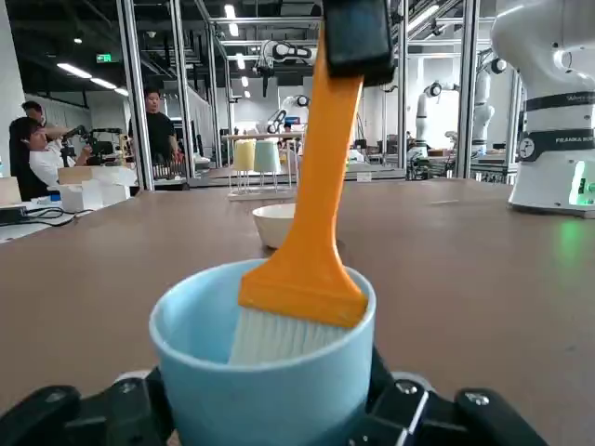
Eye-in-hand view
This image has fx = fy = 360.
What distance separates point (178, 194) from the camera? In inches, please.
About 47.1 in.
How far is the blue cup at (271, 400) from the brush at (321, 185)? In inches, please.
About 2.5 in.
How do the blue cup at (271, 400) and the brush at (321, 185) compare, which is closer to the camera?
The blue cup.
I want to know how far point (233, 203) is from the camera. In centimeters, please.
About 92.9 cm.
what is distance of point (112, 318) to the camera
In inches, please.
About 11.9 in.
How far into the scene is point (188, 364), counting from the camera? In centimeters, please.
About 8.9 cm.
